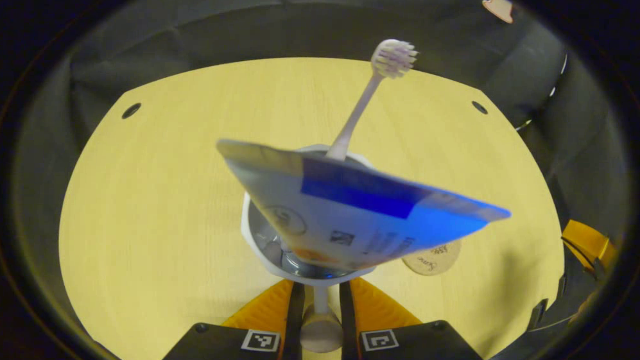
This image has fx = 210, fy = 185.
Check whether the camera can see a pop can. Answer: nope
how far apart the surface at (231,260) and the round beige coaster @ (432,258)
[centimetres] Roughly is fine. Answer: 22 cm
